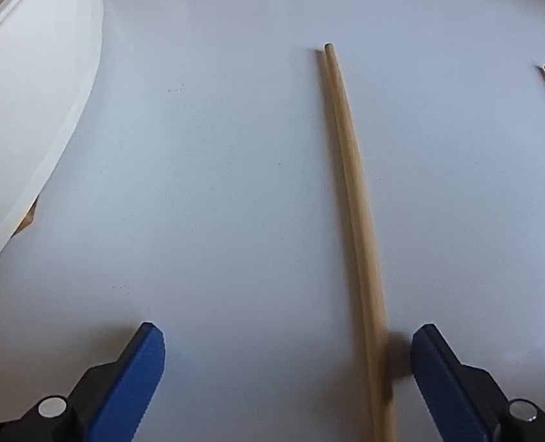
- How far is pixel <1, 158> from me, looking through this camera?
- 10.0 centimetres
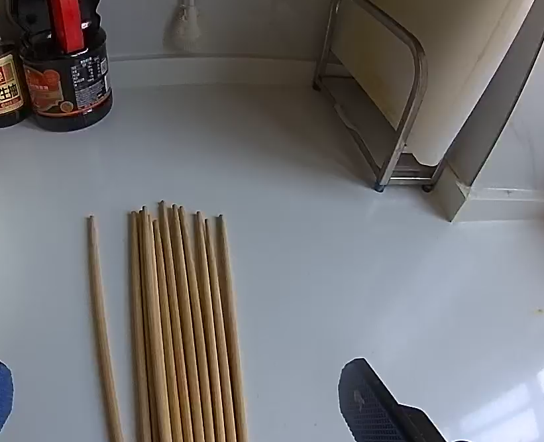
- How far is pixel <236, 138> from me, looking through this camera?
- 46.0 centimetres
